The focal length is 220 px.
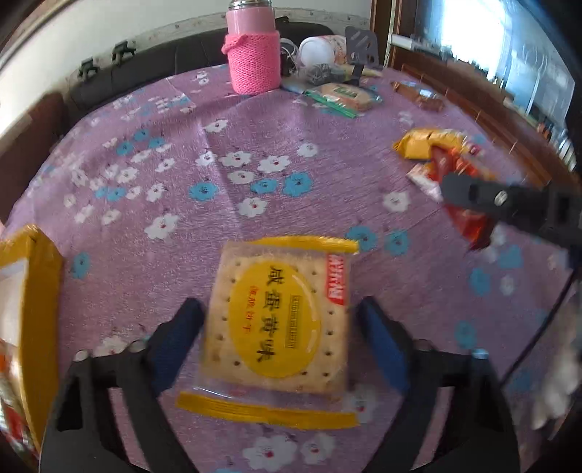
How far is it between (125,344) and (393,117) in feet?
1.20

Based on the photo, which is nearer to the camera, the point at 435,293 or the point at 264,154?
the point at 435,293

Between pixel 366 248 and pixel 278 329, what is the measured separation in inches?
3.15

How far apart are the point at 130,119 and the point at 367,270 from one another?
408mm

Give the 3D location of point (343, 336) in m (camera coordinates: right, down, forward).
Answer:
(0.028, 0.043, 0.090)

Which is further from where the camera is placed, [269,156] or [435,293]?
[269,156]

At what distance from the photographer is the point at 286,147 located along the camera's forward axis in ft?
0.63

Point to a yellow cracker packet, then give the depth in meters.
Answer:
(280, 320), 0.094 meters

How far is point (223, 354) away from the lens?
0.09 meters

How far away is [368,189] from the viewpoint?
6.63 inches

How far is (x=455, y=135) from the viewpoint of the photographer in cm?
15.1

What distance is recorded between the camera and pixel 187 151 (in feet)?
0.64

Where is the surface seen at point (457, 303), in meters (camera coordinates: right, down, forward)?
(0.120, 0.044, 0.112)

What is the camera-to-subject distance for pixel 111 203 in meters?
0.16

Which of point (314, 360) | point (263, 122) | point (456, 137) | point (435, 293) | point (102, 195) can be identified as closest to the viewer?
point (314, 360)

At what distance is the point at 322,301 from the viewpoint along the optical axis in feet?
0.33

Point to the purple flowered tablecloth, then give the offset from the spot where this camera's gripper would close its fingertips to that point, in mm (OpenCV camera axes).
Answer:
(254, 153), offset (-23, -111, 60)

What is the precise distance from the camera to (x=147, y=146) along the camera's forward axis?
20.4 centimetres

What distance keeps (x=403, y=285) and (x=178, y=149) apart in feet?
0.75
